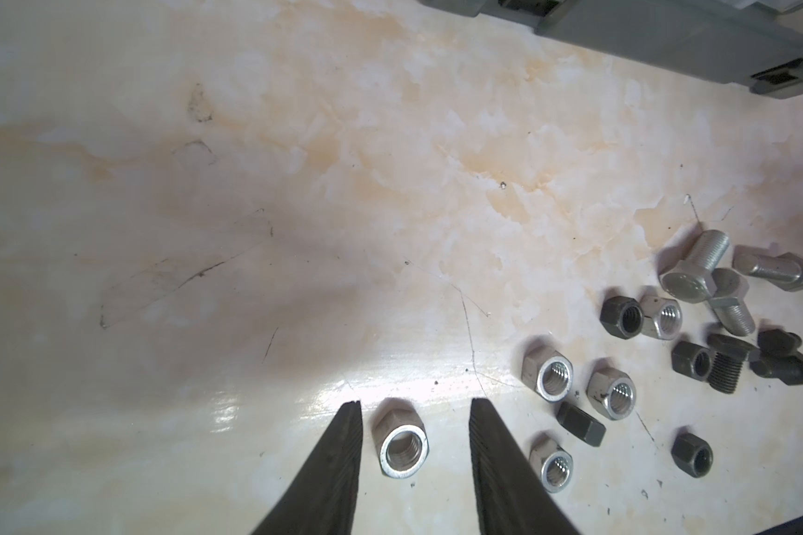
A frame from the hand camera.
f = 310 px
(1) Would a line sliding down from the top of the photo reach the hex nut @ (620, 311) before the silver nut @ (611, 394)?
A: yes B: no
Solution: A
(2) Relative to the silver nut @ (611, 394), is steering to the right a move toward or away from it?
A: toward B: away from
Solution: A
